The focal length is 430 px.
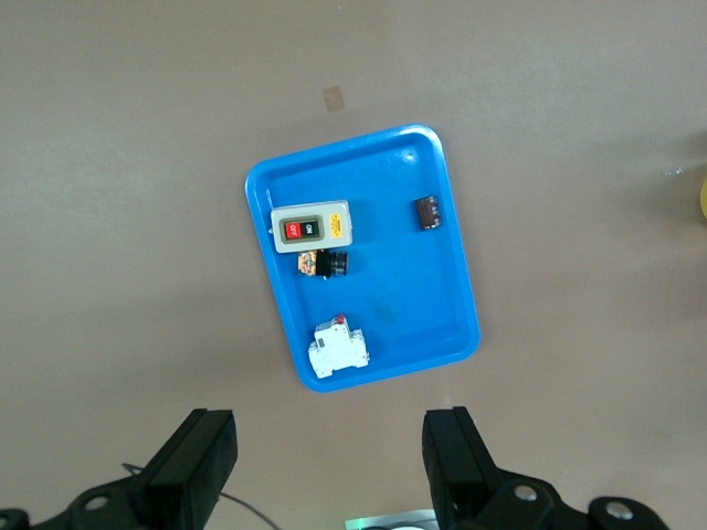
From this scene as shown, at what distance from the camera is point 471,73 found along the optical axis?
1.853ft

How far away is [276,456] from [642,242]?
634 millimetres

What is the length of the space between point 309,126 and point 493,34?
10.56 inches

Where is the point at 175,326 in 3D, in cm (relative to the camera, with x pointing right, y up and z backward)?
(-26.7, -8.3, -62.7)

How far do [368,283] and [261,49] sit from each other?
0.345m

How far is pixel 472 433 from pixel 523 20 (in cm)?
57.0

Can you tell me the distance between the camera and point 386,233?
23.74 inches

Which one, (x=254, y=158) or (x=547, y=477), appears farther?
(x=547, y=477)

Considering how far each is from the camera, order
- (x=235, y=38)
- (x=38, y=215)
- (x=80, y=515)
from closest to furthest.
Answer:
(x=80, y=515) → (x=235, y=38) → (x=38, y=215)

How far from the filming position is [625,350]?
641mm

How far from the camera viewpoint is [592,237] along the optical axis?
60.8 centimetres

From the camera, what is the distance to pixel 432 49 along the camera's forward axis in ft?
1.832

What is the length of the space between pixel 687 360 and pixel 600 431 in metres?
0.168

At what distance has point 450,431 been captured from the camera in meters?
0.177

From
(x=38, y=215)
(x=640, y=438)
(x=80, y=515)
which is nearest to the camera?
(x=80, y=515)

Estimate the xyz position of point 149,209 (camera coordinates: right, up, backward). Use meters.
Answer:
(-0.289, 0.085, -0.594)

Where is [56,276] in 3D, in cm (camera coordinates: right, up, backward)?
(-43.2, -1.0, -61.1)

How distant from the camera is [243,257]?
1.996 feet

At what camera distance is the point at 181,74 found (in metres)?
0.562

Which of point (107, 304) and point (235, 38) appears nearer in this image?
point (235, 38)

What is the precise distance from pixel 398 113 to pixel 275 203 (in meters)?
0.207

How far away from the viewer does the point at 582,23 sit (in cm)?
55.4

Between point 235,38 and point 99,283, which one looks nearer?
point 235,38
